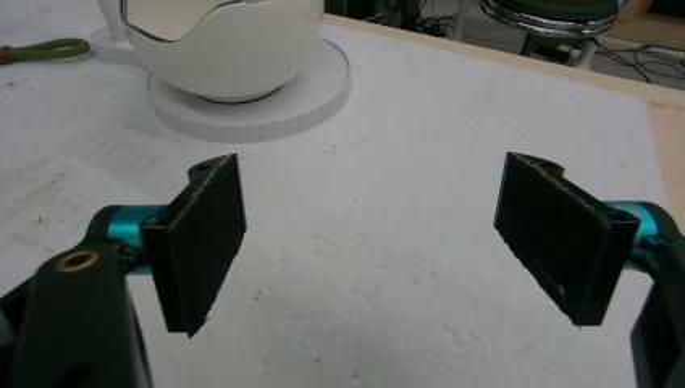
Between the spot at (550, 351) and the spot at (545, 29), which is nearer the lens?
the spot at (550, 351)
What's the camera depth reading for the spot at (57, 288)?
58 mm
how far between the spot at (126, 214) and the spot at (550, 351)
172 mm
